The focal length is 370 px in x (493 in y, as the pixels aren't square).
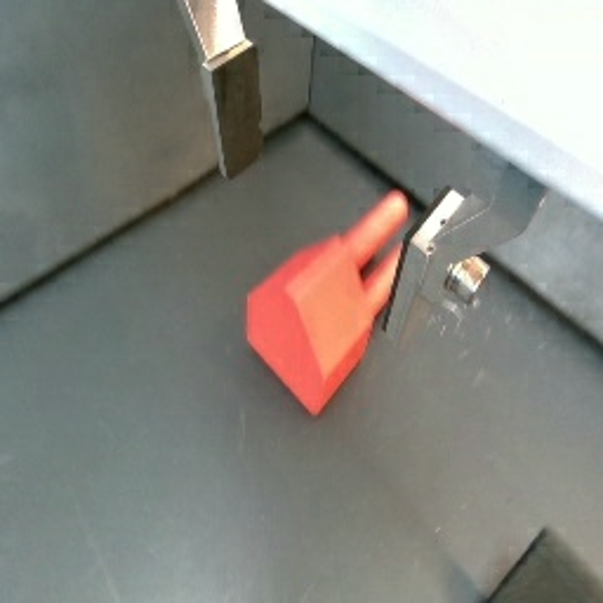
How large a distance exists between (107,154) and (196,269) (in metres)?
0.08

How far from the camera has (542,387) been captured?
206mm

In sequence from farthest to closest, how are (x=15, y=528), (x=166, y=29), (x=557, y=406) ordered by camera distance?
1. (x=166, y=29)
2. (x=557, y=406)
3. (x=15, y=528)

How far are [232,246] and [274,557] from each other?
14.6 cm

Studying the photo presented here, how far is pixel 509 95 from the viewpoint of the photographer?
0.06m

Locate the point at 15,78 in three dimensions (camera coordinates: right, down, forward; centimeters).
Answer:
(-15.9, -9.5, 20.7)

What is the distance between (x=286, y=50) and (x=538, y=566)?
0.984ft

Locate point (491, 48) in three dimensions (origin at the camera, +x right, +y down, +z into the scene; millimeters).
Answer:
(34, -33, 62)

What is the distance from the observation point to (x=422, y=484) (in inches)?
6.97

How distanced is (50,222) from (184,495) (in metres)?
0.15

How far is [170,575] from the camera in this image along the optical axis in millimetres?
154

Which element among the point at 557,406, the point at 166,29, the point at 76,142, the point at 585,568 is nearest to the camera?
the point at 585,568

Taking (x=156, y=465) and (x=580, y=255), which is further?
(x=580, y=255)

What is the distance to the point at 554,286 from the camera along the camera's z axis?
22.3 cm

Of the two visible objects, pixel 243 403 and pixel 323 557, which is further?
pixel 243 403

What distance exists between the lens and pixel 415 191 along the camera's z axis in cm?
26.8

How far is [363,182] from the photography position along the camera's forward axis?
287mm

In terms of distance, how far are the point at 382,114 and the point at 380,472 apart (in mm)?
204

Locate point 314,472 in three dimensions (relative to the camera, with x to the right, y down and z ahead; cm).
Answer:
(1.0, 6.2, 17.7)

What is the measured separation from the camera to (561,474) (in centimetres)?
18.2

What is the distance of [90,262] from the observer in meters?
0.23

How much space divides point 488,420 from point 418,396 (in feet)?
0.12

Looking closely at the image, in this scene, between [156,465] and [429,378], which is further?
[429,378]
